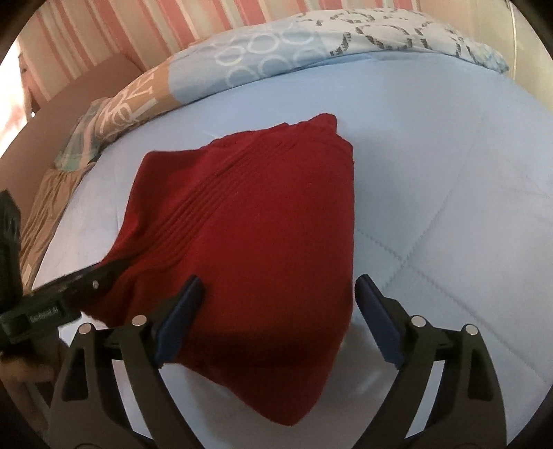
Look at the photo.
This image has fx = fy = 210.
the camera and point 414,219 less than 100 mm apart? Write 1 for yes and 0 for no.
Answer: 0
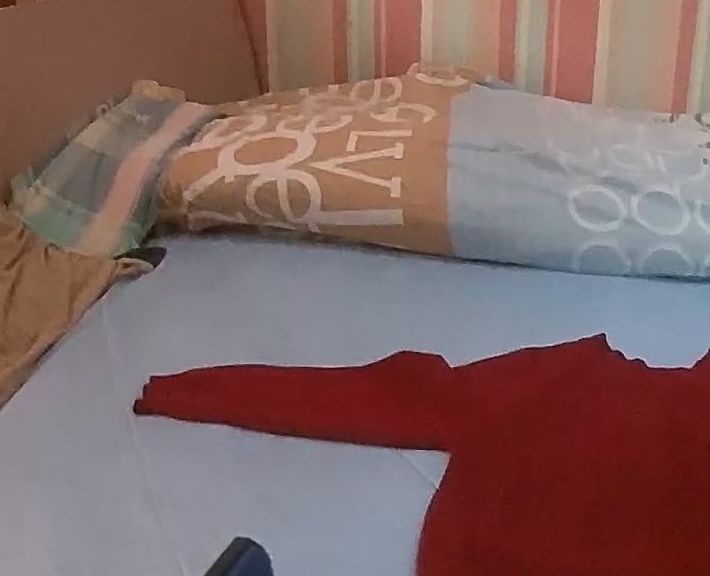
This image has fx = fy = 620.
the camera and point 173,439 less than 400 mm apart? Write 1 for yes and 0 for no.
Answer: 0
